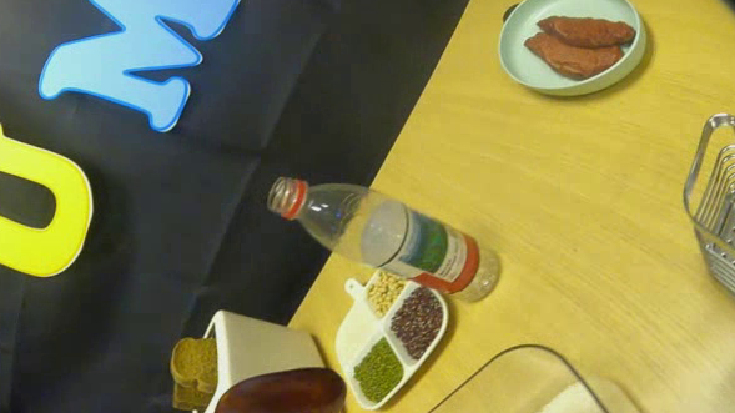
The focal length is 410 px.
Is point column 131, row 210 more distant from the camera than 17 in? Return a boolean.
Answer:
True
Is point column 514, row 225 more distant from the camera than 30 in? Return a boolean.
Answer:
False
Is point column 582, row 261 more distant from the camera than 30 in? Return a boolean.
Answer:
False
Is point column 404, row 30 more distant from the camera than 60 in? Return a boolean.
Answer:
False
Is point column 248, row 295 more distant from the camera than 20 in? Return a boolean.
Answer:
True
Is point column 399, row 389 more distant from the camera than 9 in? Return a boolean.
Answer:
True
